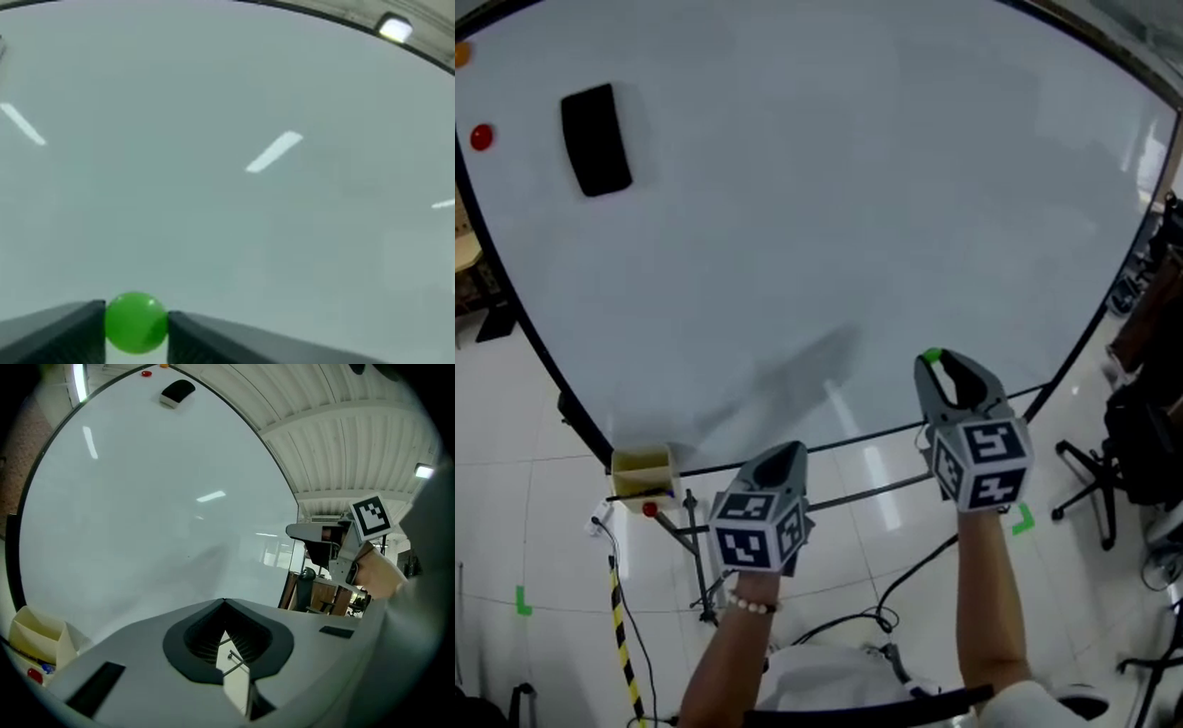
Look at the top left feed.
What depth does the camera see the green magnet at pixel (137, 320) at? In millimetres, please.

92 millimetres

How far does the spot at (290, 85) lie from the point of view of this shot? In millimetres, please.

351 millimetres

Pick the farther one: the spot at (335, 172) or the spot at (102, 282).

the spot at (335, 172)

